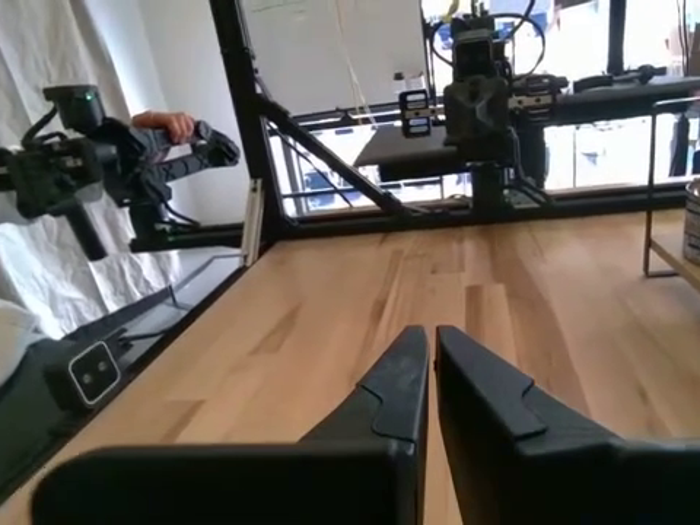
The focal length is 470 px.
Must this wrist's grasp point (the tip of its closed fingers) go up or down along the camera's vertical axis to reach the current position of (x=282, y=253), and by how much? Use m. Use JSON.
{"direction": "up", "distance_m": 0.034}

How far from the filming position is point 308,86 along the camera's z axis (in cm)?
303.8

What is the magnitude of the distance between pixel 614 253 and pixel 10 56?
218.0 centimetres

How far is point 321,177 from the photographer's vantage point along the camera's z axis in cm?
80.4

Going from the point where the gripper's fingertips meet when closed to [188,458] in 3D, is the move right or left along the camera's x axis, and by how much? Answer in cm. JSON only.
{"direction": "left", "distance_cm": 3.2}

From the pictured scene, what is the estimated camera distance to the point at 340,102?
3012 mm

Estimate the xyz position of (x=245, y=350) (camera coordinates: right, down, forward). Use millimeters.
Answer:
(-104, 89, 487)

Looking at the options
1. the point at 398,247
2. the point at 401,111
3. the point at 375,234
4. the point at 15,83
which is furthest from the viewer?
the point at 15,83

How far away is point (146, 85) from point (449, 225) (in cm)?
233.9

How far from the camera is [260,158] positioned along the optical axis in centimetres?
76.7

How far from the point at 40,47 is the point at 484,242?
6.863 ft

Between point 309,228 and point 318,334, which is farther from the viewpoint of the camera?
point 309,228

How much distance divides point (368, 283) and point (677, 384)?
0.35m

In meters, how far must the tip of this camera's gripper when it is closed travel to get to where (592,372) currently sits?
0.31

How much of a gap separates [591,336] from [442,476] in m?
0.20

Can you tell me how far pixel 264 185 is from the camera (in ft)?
2.58

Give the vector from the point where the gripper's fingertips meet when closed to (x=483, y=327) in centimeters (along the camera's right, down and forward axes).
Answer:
(11.0, 4.4, 34.3)

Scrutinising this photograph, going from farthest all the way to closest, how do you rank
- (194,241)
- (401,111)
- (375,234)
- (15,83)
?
(15,83) → (194,241) → (375,234) → (401,111)

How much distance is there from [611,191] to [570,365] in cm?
45.6

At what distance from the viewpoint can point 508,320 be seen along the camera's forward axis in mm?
454

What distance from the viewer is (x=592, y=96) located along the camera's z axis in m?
0.94

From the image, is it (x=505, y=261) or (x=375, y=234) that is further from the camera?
(x=375, y=234)

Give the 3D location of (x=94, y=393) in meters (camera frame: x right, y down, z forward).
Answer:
(-0.219, 0.112, 0.424)

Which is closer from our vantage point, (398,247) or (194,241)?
(398,247)

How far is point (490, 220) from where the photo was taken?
0.73 m

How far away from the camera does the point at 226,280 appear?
0.69 m

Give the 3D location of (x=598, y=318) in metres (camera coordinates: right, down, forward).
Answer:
(0.235, 0.053, 0.428)
